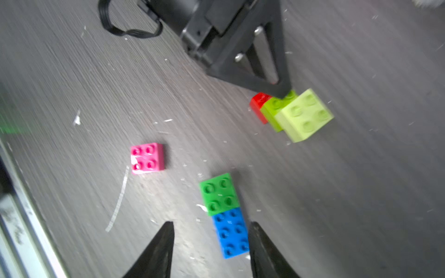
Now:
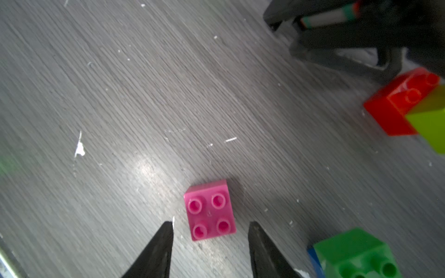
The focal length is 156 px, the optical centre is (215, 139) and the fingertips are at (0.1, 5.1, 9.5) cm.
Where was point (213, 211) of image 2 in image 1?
[145, 155]
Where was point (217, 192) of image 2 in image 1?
[149, 146]
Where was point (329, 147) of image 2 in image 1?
[227, 129]
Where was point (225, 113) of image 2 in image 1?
[166, 104]
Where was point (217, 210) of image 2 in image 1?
[147, 155]
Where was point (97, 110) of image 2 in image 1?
[91, 97]
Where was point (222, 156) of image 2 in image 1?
[161, 130]
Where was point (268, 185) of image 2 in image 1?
[187, 150]
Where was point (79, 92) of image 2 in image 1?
[82, 86]
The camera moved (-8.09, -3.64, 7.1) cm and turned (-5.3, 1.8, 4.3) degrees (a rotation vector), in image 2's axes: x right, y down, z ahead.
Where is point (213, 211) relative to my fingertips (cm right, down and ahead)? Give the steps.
Match in image 1: (145, 155)
Lens distortion: small
With the camera's turn undone = (145, 155) rotated by (5.3, -1.8, -4.3) degrees = (140, 146)
Disparity in x = 140 - 213 = -73 px
Pixels from centre = 140 - 215 = -75 px
Depth = (focal length * move right - pixels from centre * move ahead) / disparity = (156 * (-8.09) - (-75) * 7.1) / (-73) = (-1262.04 - (-532.5)) / (-73) = -729.54 / (-73) = 10.0 cm
Right of the camera ≈ -0.1 cm
Down from the camera ≈ 4.3 cm
From the fingertips = (right, down, depth) - fingertips = (-0.1, 4.3, 10.0) - (0.1, 5.1, 9.5) = (-0.2, -0.8, 0.5) cm
Between the fingers? maybe
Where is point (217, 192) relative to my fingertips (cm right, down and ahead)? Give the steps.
Match in image 1: (149, 146)
Lens distortion: small
With the camera's turn undone = (149, 146) rotated by (5.3, -1.8, -4.3) degrees = (143, 137)
Disparity in x = 143 - 217 = -74 px
Pixels from centre = 143 - 215 = -72 px
Depth = (focal length * move right - pixels from centre * move ahead) / disparity = (156 * (-8.09) - (-72) * 7.1) / (-74) = (-1262.04 - (-511.2)) / (-74) = -750.84 / (-74) = 10.1 cm
Right of the camera ≈ 0.1 cm
Down from the camera ≈ 3.2 cm
From the fingertips = (right, down, depth) - fingertips = (0.1, 3.2, 10.1) - (0.1, 5.1, 9.5) = (0.0, -1.9, 0.6) cm
Between the fingers? maybe
